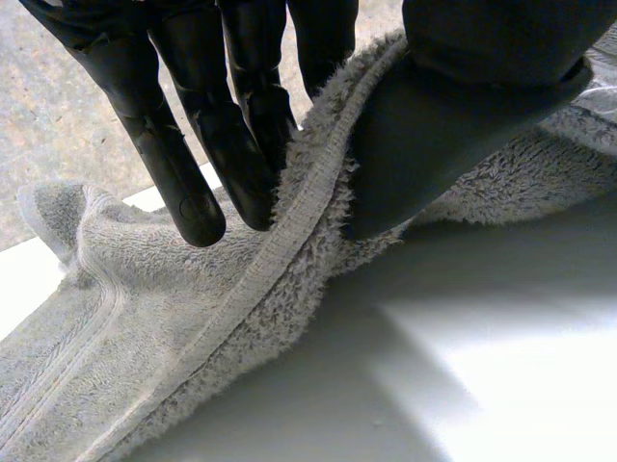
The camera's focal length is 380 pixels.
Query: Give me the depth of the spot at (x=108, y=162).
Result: 24.6 inches
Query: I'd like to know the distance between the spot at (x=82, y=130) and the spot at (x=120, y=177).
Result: 3.6 inches
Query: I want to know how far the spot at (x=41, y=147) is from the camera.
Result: 23.0 inches
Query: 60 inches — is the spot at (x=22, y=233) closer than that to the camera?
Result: yes
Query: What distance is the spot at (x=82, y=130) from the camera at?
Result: 23.6 inches
